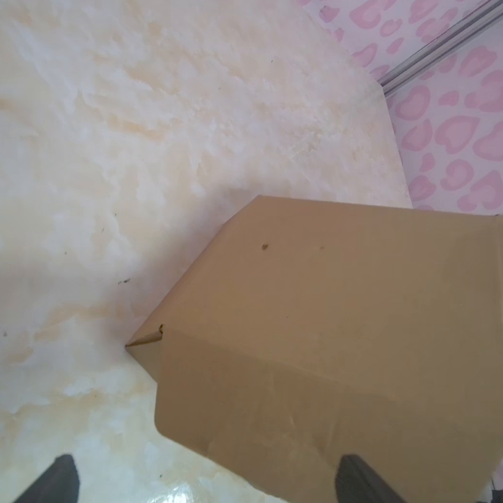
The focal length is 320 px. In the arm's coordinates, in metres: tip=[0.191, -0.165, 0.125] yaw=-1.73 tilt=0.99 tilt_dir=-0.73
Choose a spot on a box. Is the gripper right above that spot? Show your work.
Box: pixel (416, 340)
Going straight down, the gripper lands at: (65, 441)
Gap right in the picture ~ 0.093 m
Gap up in the picture ~ 0.042 m
Picture right, in the arm's axes = (cos(yaw), sin(yaw)) = (cos(-1.73), sin(-1.73)) = (-0.159, -0.987)
Picture up, in the arm's axes = (-sin(yaw), cos(yaw)) = (0.987, -0.159)
Move = gap right * picture right + gap up * picture up = 0.093 * (-0.159, -0.987) + 0.042 * (0.987, -0.159) = (0.027, -0.098) m
Target = tip + move = (0.191, -0.165) + (0.027, -0.098) = (0.218, -0.263) m
Length of the move = sqrt(0.027**2 + (-0.098)**2) = 0.102 m
Lined up (within 0.02 m)? 0.102 >= 0.02, so no
